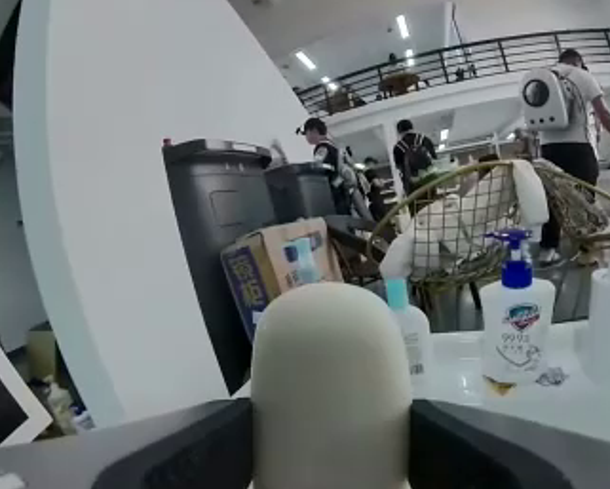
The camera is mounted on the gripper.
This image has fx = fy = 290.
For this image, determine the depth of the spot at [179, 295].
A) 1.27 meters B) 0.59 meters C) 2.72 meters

B) 0.59 meters

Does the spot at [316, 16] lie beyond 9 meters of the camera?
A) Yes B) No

B) No

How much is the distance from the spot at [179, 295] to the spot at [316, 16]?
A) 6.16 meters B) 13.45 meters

A) 6.16 meters

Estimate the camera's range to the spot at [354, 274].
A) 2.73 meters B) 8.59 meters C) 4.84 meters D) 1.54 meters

D) 1.54 meters

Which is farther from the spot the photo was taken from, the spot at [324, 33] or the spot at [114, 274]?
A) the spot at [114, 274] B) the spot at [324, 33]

B) the spot at [324, 33]

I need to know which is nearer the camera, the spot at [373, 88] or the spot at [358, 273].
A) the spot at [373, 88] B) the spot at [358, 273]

B) the spot at [358, 273]

